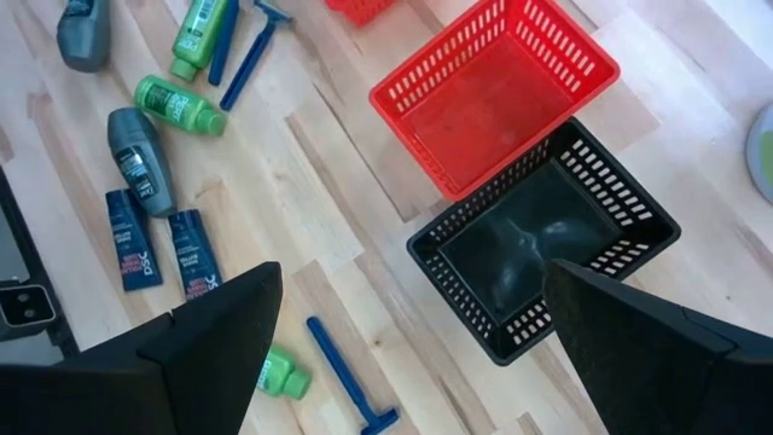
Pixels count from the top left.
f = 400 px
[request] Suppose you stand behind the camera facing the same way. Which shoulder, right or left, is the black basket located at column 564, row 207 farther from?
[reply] Left
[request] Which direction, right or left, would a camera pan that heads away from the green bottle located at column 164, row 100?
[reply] Right
